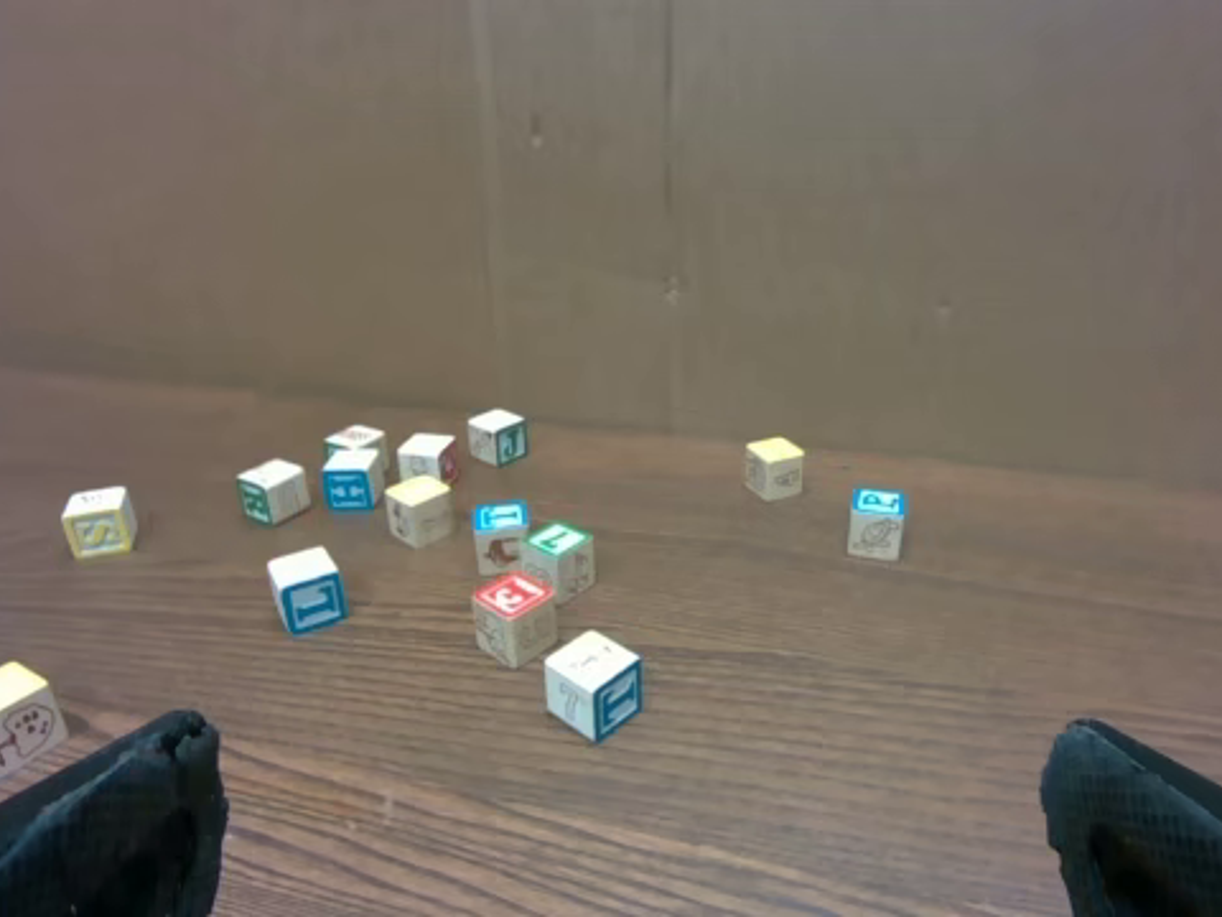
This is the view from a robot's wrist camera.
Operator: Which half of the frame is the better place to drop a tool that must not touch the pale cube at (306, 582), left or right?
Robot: right
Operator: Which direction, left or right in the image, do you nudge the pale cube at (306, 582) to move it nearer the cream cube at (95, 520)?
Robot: left
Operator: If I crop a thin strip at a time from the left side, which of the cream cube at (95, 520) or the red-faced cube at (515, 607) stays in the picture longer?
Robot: the red-faced cube
